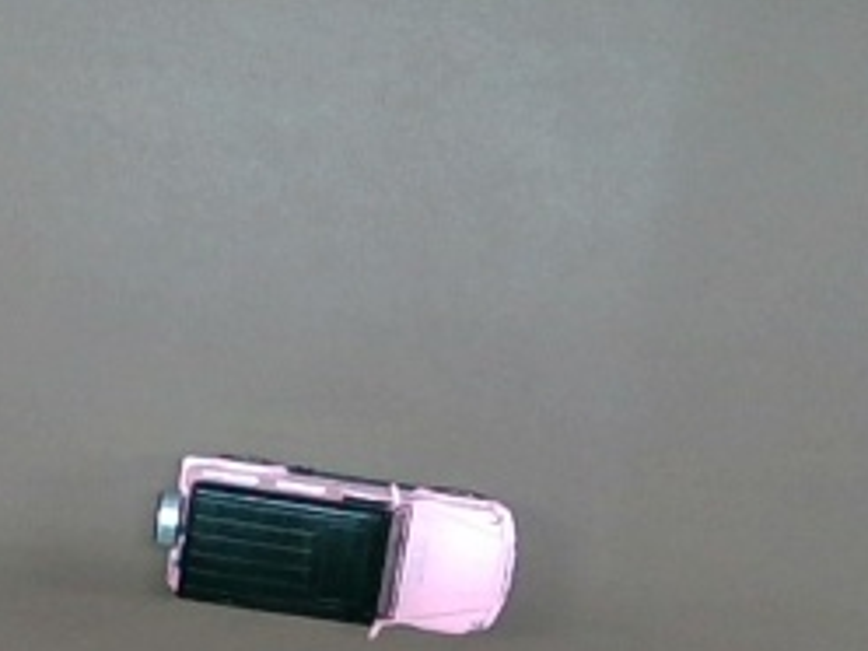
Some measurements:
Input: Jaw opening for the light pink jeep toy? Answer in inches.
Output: 1.9 inches
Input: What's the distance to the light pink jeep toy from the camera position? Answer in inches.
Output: 18.5 inches
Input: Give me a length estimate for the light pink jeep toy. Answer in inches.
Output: 5.1 inches
